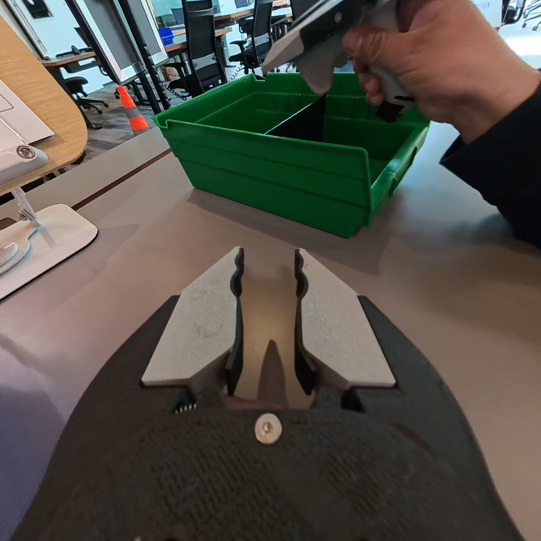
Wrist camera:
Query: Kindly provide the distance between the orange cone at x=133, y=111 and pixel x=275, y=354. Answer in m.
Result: 1.953 meters or so.
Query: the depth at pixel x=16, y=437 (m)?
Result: Its depth is about 0.167 meters.
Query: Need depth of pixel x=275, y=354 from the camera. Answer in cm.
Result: Close to 18.2 centimeters.
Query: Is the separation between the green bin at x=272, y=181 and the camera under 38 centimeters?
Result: yes
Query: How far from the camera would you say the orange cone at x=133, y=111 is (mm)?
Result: Estimated at 1500 millimeters.
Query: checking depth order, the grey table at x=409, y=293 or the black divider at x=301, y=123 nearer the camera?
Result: The grey table is nearer the lens.
